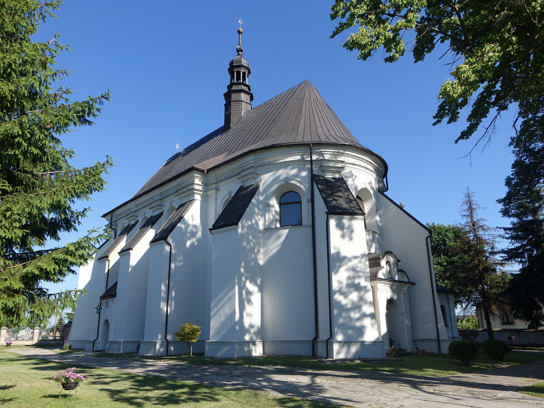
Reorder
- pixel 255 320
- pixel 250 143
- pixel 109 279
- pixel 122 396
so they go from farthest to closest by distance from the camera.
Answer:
pixel 109 279 > pixel 250 143 > pixel 255 320 > pixel 122 396

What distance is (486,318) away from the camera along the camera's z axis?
2744cm

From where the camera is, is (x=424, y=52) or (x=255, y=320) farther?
(x=255, y=320)

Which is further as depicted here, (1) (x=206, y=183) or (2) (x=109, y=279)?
(2) (x=109, y=279)

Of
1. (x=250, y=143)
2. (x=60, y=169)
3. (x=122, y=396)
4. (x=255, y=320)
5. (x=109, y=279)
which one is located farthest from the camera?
(x=109, y=279)

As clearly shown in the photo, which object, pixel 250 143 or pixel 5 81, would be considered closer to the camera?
pixel 5 81

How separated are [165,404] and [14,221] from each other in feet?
14.9

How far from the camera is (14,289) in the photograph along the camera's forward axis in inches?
295

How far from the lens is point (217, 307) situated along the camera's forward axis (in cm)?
1583

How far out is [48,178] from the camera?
9.05 metres

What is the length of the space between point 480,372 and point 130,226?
21.2 m

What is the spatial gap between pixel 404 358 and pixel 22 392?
11891 mm

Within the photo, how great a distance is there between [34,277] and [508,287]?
2860cm

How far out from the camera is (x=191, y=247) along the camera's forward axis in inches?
757

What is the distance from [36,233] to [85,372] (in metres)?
4.61

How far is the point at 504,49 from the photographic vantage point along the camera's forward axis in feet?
30.8

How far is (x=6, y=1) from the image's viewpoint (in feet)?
27.6

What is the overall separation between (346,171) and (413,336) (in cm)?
794

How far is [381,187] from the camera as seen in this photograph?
2048 cm

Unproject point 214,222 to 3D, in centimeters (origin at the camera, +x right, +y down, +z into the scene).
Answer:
(-262, 86, 1816)

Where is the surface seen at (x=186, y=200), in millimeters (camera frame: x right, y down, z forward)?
(-4446, -201, 20672)

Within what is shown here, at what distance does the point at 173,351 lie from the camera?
17484 millimetres

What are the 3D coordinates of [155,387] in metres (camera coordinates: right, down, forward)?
(-2.59, 4.07, 8.82)
